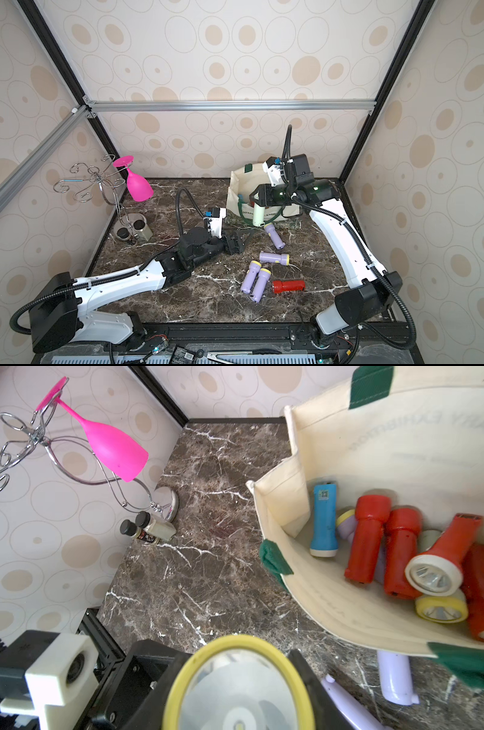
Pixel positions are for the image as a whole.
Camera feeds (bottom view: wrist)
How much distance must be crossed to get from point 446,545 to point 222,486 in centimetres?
46.0

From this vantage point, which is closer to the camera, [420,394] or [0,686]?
[0,686]

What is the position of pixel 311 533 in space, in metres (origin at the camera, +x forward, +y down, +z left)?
(0.385, -0.024, -0.130)

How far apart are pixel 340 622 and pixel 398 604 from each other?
0.502ft

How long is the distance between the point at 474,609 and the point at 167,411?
0.89 m

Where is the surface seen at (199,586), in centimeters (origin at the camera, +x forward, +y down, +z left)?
(51.0, 8.8, 10.9)

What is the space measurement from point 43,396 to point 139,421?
0.781 ft

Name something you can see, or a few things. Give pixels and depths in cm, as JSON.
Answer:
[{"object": "blue flashlight", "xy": [324, 521], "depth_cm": 34.8}]

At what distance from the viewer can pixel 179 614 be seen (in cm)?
51.5

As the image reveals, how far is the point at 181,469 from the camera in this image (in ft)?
2.19

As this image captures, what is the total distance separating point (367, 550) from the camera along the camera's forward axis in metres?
0.30

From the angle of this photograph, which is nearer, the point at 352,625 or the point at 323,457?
the point at 352,625

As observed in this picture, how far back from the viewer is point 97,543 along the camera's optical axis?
0.67 meters

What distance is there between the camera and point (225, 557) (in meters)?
0.50

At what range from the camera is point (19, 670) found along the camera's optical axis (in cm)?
11.5

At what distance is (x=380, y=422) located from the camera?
0.25 meters

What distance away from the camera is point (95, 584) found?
0.70m

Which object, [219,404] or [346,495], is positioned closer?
[346,495]
